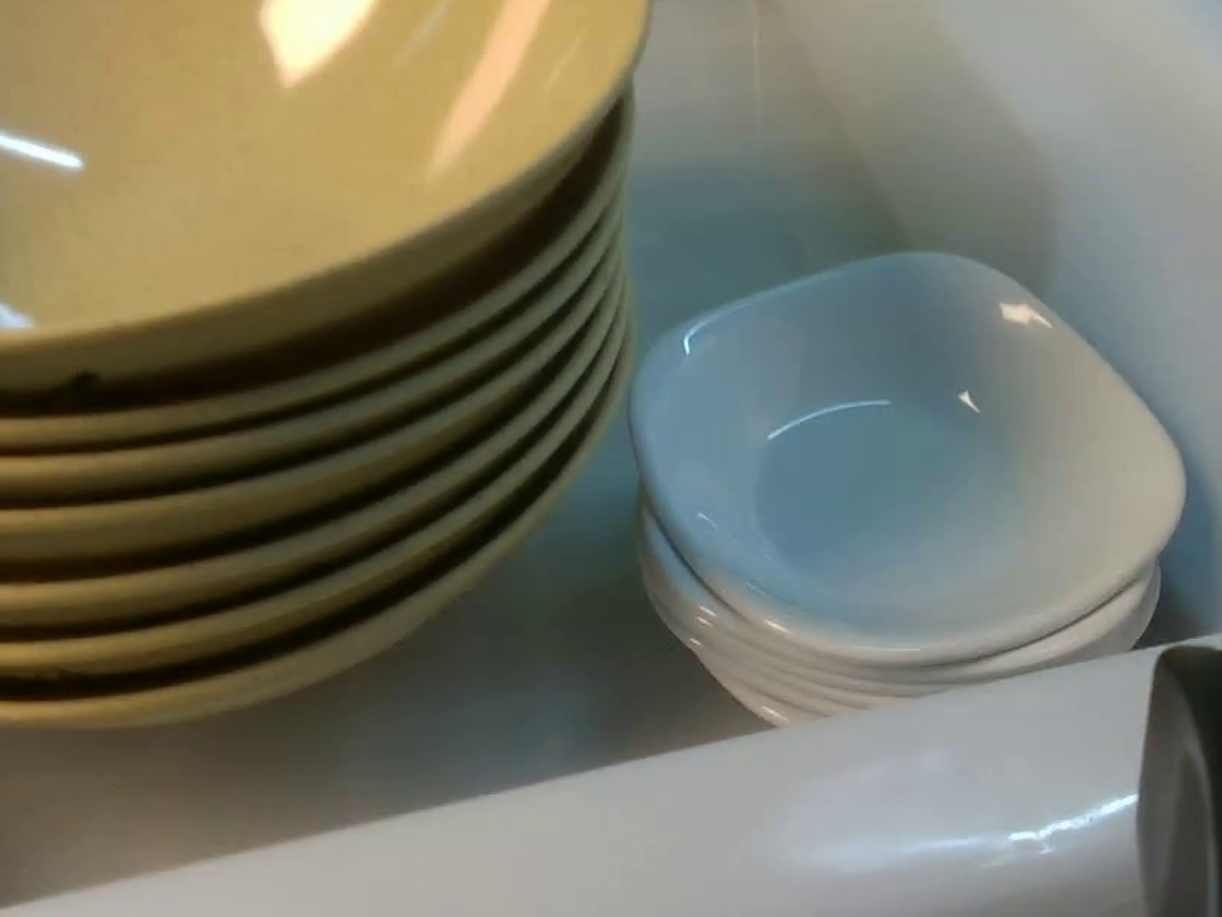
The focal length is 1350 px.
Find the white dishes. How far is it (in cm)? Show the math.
Position in the image: (911, 461)
Edge pixels: (674, 543), (1127, 386)
Size in pixels = √((1127 - 674)² + (543 - 386)²) = 479 px
Physical size ≈ 12.5 cm
Depth = focal length × physical size / size in pixels = 1350 × 12.5 / 479 = 35.2 cm
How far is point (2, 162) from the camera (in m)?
0.339
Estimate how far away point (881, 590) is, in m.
0.326
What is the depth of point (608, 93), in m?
0.255
